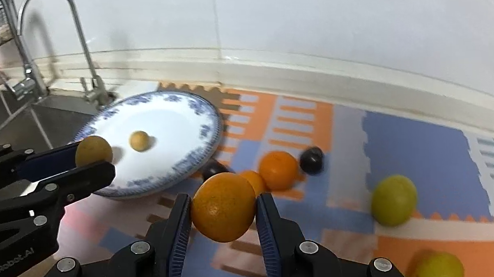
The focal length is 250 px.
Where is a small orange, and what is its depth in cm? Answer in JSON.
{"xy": [277, 167], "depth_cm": 23.5}
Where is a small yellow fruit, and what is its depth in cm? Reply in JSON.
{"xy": [93, 148], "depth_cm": 15.2}
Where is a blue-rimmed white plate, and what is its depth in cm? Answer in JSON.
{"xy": [182, 124], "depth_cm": 34.6}
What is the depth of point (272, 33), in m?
0.362
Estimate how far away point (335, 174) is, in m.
0.255
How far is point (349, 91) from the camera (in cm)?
35.6
